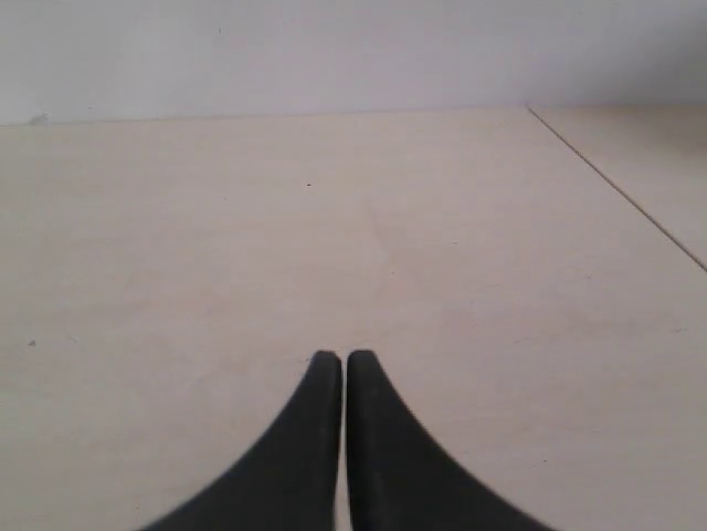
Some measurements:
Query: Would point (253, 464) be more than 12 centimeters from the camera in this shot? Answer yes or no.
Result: No
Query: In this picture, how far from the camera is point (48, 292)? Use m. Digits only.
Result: 0.386
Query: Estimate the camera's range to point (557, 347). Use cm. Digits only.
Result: 35.4
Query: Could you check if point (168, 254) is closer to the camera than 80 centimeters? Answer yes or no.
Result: Yes
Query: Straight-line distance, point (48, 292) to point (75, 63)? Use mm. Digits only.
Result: 309
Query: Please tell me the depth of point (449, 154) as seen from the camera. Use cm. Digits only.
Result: 58.7
